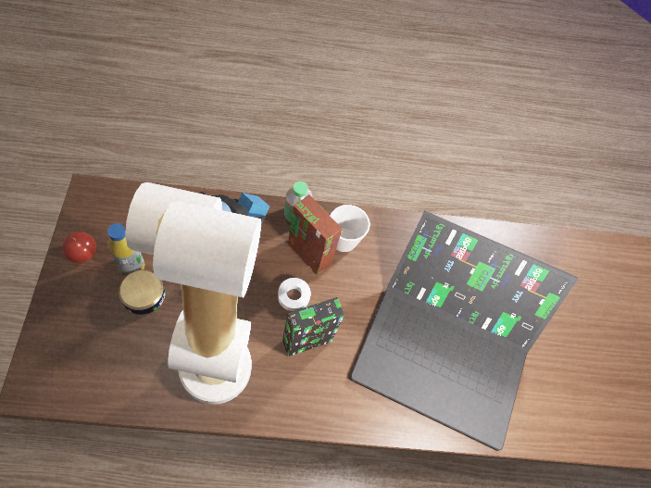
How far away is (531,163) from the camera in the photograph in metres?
2.288

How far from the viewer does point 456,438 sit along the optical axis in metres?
1.035

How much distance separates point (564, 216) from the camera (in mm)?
2186

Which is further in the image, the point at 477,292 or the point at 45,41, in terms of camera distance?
the point at 45,41

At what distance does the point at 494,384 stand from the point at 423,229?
33.4cm

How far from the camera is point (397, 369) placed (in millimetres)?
1067

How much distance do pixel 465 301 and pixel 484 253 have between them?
4.46 inches

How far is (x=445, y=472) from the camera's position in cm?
169.1

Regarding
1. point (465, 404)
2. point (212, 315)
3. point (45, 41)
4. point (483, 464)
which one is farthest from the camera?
point (45, 41)

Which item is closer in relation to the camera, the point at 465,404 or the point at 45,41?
the point at 465,404

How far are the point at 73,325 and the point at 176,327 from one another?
0.313 meters

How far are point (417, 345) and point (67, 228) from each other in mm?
764

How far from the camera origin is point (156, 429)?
3.221 feet

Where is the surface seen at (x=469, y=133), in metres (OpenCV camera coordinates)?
(0.611, -0.470, 2.320)

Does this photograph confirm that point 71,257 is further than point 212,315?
Yes

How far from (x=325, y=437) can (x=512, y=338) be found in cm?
42.6

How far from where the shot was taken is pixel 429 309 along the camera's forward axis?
3.717 feet

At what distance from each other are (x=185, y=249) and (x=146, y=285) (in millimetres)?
461

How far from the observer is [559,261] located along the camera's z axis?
4.069 feet

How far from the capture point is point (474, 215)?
7.002 ft

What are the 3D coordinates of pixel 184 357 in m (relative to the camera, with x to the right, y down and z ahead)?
(-0.221, 0.178, 0.848)

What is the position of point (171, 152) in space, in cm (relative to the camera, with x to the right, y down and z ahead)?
(-59.9, -35.7, 209.0)

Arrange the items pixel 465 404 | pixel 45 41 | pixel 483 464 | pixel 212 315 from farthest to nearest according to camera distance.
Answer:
pixel 45 41
pixel 483 464
pixel 465 404
pixel 212 315
